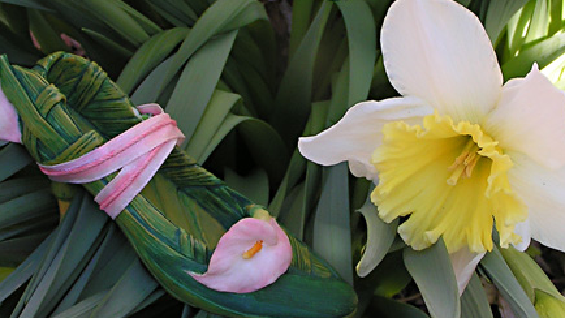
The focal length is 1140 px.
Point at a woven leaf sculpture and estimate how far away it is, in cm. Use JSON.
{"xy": [169, 201], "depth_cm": 33.3}
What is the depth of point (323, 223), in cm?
34.5
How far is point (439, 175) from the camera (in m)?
0.324
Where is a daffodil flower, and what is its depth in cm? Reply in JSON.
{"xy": [475, 149], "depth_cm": 31.9}
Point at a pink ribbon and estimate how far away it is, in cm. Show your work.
Pixel: (124, 159)
Edges: (55, 180), (176, 127)
Size in pixels = sqrt((176 - 55)^2 + (180 - 127)^2) = 132 px
Physical size ≈ 3.7 cm
Depth = focal length * physical size / size in pixels = 1140 * 3.7 / 132 = 32.0 cm
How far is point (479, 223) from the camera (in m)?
0.312
